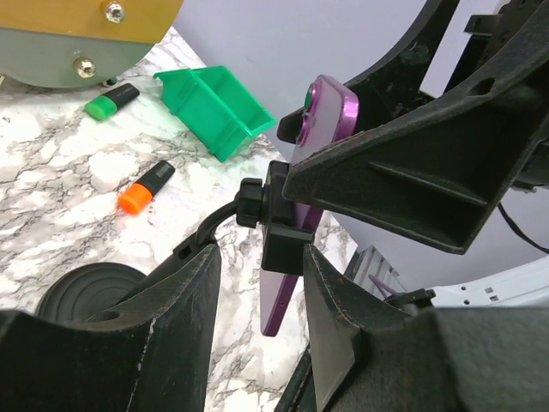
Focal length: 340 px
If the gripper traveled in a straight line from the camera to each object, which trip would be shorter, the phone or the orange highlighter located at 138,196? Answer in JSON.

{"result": "the phone"}

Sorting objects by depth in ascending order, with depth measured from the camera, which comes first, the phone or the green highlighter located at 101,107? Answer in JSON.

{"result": "the phone"}

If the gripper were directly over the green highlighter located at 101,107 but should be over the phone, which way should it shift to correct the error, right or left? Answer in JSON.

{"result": "right"}

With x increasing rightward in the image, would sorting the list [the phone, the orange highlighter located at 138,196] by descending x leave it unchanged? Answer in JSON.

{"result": "yes"}

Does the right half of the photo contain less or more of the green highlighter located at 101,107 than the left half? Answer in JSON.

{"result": "less"}

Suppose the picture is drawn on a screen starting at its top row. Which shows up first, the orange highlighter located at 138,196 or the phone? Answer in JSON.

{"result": "the phone"}

